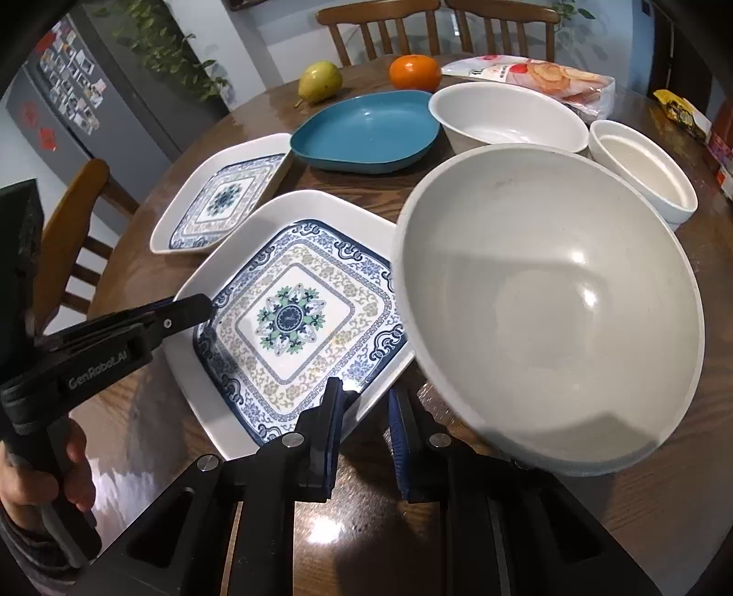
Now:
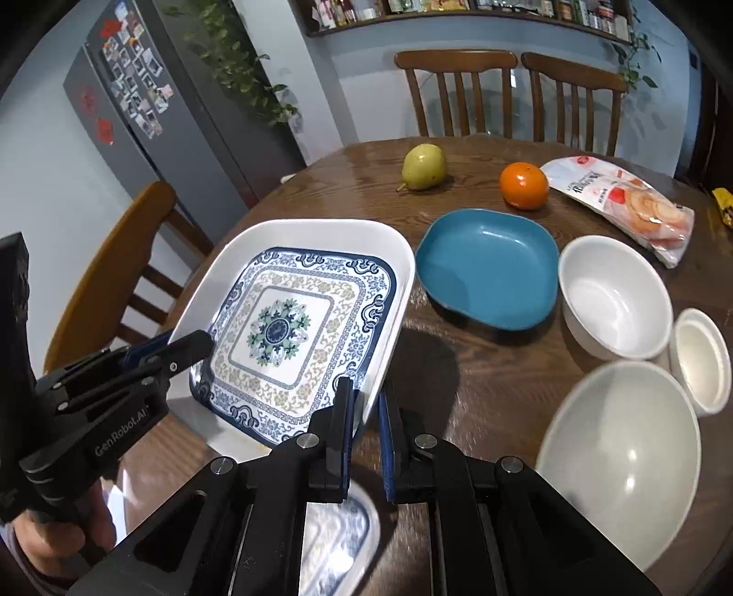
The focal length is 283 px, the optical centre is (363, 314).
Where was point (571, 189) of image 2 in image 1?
[470, 74]
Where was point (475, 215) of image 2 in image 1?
[358, 100]
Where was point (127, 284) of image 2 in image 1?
[69, 256]
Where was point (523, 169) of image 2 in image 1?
[411, 59]
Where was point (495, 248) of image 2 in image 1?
[381, 121]
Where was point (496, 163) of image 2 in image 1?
hidden
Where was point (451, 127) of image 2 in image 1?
hidden
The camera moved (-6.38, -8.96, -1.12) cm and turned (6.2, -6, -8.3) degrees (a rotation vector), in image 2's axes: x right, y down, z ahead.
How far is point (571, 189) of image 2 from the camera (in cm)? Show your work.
In image 1: (470, 74)
Lens distortion: too large to triangulate
Depth by eye ≈ 25.8 cm
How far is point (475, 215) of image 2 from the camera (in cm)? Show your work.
In image 1: (358, 100)
Lens distortion: too large to triangulate
Depth by eye ≈ 26.5 cm
